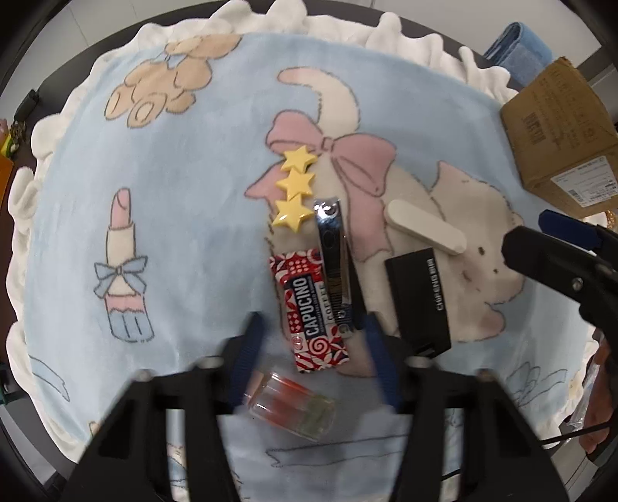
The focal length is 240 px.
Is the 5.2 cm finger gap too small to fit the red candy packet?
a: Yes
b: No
b
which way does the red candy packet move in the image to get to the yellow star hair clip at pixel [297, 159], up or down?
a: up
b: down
a
